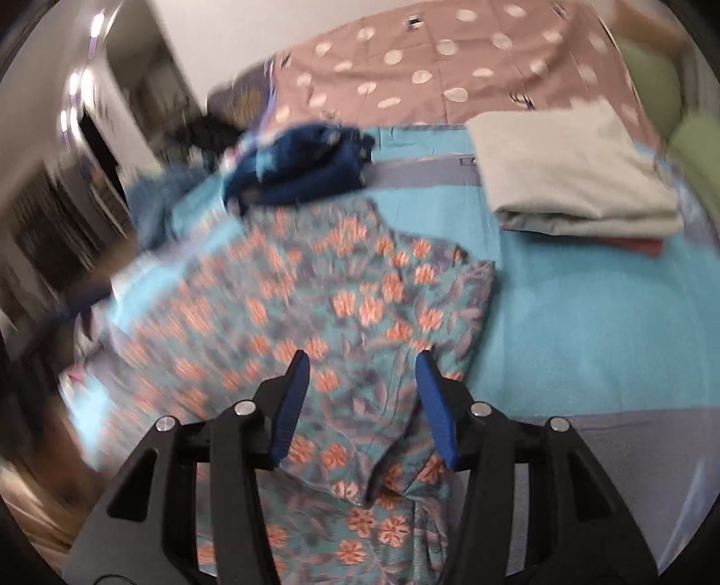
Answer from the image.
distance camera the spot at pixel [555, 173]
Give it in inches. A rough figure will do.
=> 7 inches
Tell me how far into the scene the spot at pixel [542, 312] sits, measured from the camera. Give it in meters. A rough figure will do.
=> 0.17 meters
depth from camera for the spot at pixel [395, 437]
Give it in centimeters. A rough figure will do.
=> 15 centimeters
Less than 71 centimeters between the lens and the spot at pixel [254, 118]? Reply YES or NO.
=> NO
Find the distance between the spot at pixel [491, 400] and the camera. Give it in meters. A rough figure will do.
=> 0.15 meters
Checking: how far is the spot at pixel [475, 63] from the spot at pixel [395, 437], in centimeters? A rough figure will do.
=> 101 centimeters
